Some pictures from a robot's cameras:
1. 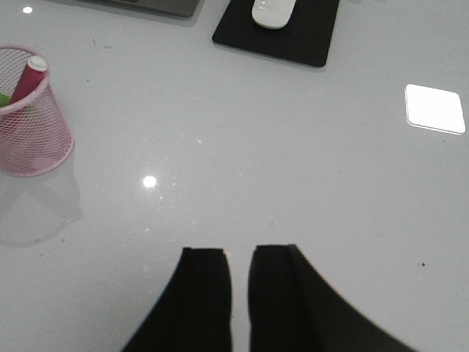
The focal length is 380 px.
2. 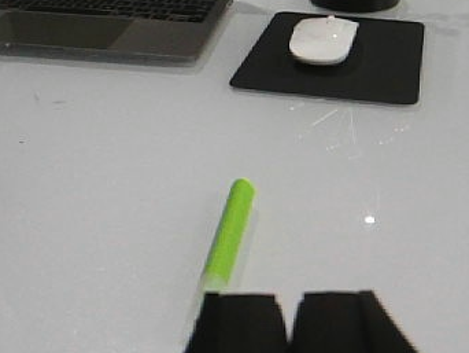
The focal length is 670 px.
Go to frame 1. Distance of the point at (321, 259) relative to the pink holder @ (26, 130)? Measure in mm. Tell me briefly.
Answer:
Around 299 millimetres.
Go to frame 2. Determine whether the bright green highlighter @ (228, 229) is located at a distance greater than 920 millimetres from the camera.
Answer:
no
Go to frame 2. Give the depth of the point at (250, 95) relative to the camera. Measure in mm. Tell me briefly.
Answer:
Approximately 571 millimetres.
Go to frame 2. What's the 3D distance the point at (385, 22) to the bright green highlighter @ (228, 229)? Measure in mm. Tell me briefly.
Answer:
It comes to 417 millimetres.
